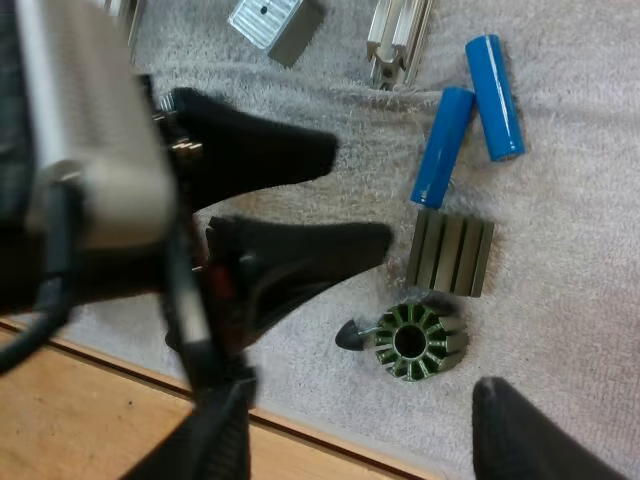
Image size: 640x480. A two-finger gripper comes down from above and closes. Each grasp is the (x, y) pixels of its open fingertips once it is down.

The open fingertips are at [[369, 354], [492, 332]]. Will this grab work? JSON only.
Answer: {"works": true}

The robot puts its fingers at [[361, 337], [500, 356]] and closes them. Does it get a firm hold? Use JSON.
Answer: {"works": true}

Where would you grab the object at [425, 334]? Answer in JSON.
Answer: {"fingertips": [[364, 330], [497, 351]]}

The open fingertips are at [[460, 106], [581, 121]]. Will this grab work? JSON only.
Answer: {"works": false, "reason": "finger_hits_object"}

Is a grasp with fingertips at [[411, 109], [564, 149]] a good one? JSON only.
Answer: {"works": true}

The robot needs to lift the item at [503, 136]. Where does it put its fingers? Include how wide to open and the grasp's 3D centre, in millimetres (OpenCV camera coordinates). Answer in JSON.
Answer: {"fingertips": [[421, 118], [551, 145]], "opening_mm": 73, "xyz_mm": [85, -65, 333]}

